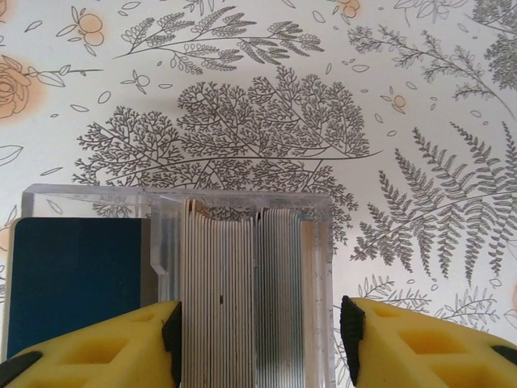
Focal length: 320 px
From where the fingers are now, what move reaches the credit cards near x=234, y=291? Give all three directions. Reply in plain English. Your fingertips get to the credit cards near x=234, y=291 if you move the hand 9 mm left, 7 mm up and 2 mm forward.
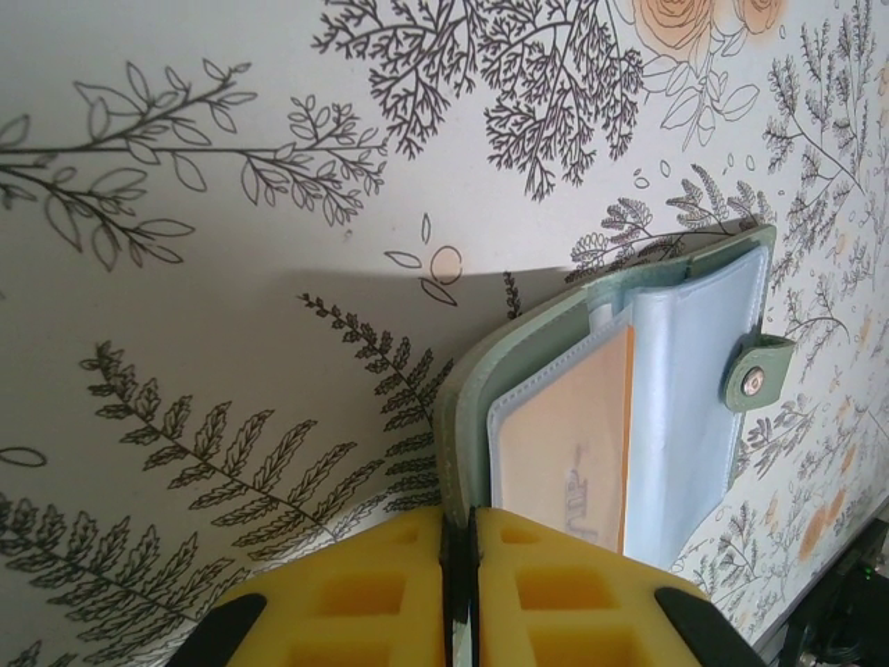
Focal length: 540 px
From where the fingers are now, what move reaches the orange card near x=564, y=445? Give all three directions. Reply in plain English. Your fingertips get to the orange card near x=564, y=445 if you move the hand 21 mm right, 7 mm up and 16 mm forward.
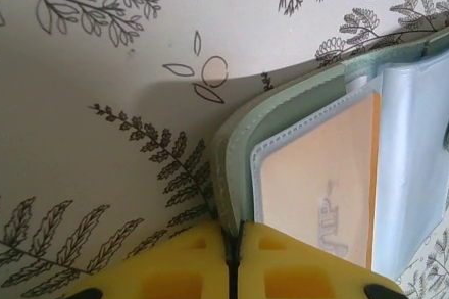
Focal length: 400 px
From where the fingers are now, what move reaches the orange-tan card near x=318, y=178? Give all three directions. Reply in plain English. Your fingertips get to the orange-tan card near x=318, y=178 if you move the hand 24 mm right, 5 mm up and 19 mm forward.
